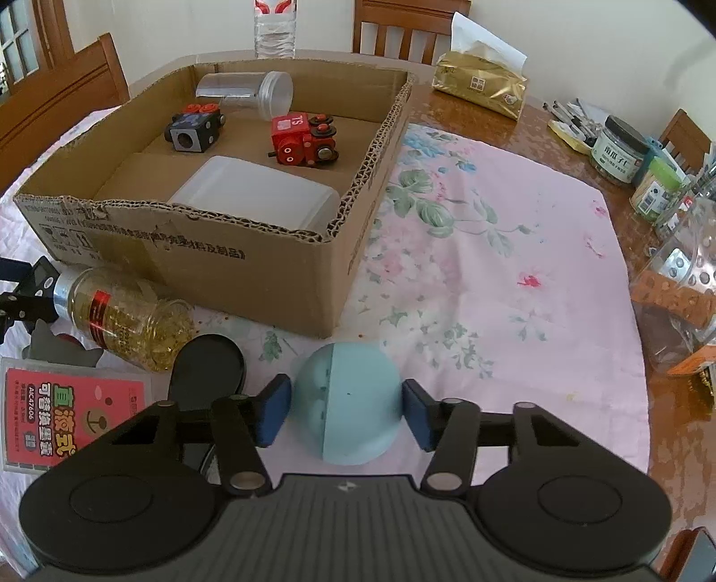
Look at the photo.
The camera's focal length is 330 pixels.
Input: Tell me which of the point at (403, 32) and the point at (356, 129) sits nearer to the lens.
Output: point at (356, 129)
Input: Tell me which of the point at (536, 319) and the point at (142, 359) sits nearer to the lens.
Output: point at (142, 359)
Input: Tell me which of the point at (538, 199) and the point at (359, 296) sits nearer to the lens.
Output: point at (359, 296)
Input: For this image, determine the depth of the point at (583, 280). Use mm. Just the number.
Output: 209
